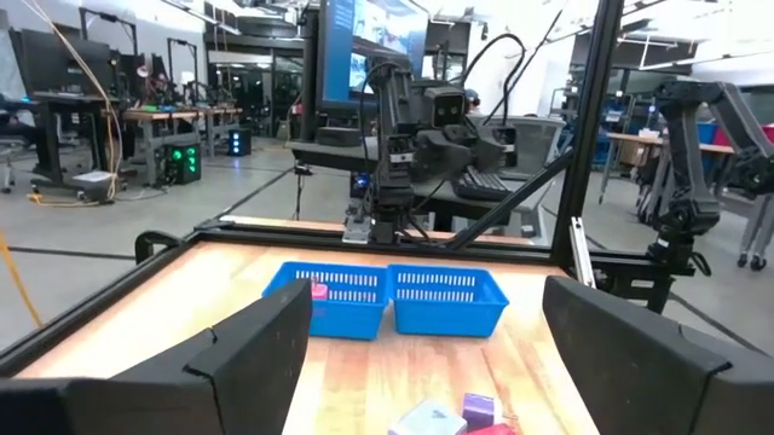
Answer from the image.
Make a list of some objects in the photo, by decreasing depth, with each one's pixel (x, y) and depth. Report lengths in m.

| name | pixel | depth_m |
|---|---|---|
| black computer tower | [240, 140] | 5.757 |
| black computer tower | [182, 163] | 4.580 |
| wooden desk | [130, 115] | 4.038 |
| computer monitor | [97, 56] | 3.840 |
| computer monitor | [42, 61] | 3.481 |
| computer monitor | [351, 30] | 1.156 |
| blue plastic basket | [357, 300] | 0.566 |
| blue plastic basket | [428, 300] | 0.482 |
| wooden desk | [345, 387] | 0.403 |
| purple box | [479, 411] | 0.350 |

